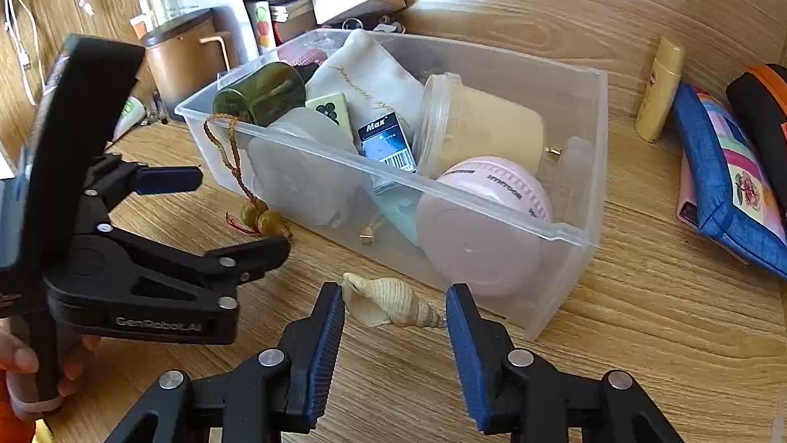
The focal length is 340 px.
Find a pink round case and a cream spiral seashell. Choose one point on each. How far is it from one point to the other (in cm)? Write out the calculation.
Pink round case: at (480, 230), depth ≈ 11.9 cm
Cream spiral seashell: at (392, 302), depth ≈ 11.4 cm
Offset in the image plane ≈ 4.0 cm
Depth offset = 11.9 - 11.4 = 0.5 cm
Distance = √(offset in the image plane² + depth offset²) = √(4.0² + 0.5²) = 4.0 cm
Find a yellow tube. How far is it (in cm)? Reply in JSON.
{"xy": [659, 87], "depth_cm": 21.8}
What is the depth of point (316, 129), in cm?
17.0
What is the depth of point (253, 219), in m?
0.201
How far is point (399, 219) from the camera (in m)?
0.145
